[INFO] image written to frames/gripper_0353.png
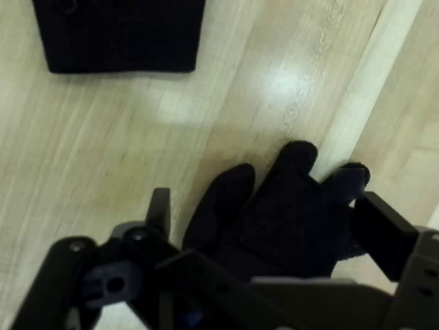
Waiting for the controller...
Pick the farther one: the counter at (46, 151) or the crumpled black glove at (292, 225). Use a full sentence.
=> In this photo, of the counter at (46, 151) and the crumpled black glove at (292, 225), the more distant one is the crumpled black glove.
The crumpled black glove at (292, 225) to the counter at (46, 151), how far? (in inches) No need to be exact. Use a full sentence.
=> The 3D distance between the crumpled black glove at (292, 225) and the counter at (46, 151) comes to 6 inches.
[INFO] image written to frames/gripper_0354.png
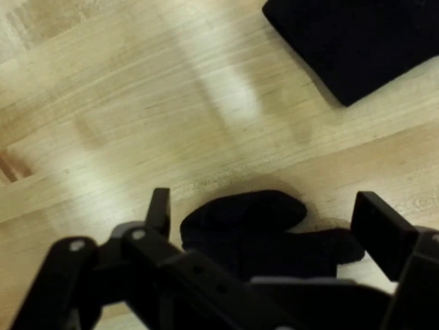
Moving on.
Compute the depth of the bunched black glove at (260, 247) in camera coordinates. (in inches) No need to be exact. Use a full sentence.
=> The distance between the lens and the bunched black glove at (260, 247) is 8 inches.
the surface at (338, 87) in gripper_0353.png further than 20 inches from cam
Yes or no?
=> No
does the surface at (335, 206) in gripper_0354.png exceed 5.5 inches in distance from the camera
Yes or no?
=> Yes
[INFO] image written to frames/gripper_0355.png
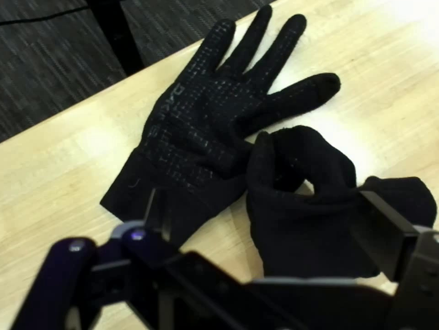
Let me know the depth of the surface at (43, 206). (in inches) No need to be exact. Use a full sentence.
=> The camera is separated from the surface at (43, 206) by 11 inches.
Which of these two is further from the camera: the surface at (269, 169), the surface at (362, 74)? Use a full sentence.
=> Of the surface at (269, 169) and the surface at (362, 74), the one with the larger depth is the surface at (362, 74).
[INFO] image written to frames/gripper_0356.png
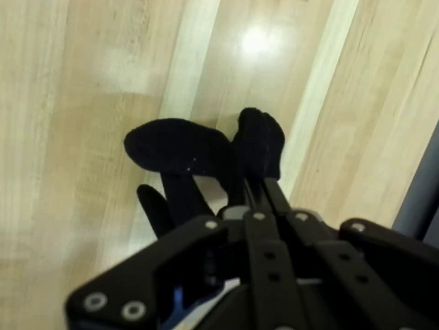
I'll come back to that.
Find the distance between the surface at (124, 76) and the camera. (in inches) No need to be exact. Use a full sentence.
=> Looking through the camera, the surface at (124, 76) is about 10 inches away.
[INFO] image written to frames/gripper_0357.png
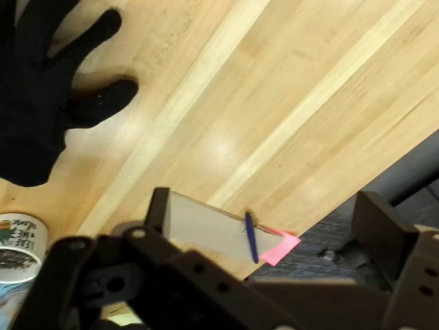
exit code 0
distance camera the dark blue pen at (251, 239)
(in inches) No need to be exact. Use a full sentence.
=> Measured from the camera, the dark blue pen at (251, 239) is 21 inches away.
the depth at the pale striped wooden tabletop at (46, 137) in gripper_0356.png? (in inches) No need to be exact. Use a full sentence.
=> The photo places the pale striped wooden tabletop at (46, 137) in gripper_0356.png at a depth of 10 inches.
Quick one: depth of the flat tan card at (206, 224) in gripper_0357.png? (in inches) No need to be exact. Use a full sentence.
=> The z-distance from the camera to the flat tan card at (206, 224) in gripper_0357.png is 20 inches.
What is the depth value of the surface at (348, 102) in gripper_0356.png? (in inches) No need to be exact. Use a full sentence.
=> The surface at (348, 102) in gripper_0356.png is at a depth of 14 inches.
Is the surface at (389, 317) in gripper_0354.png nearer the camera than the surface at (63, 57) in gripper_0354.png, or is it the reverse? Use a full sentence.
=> Looking at the surface at (389, 317) in gripper_0354.png and the surface at (63, 57) in gripper_0354.png, the camera sits closer to the surface at (389, 317) in gripper_0354.png.
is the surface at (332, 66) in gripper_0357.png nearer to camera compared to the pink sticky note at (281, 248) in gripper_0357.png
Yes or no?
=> Yes
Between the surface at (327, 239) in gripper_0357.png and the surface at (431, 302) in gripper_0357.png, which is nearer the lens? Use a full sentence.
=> Of the surface at (431, 302) in gripper_0357.png and the surface at (327, 239) in gripper_0357.png, the lower depth value goes to the surface at (431, 302) in gripper_0357.png.
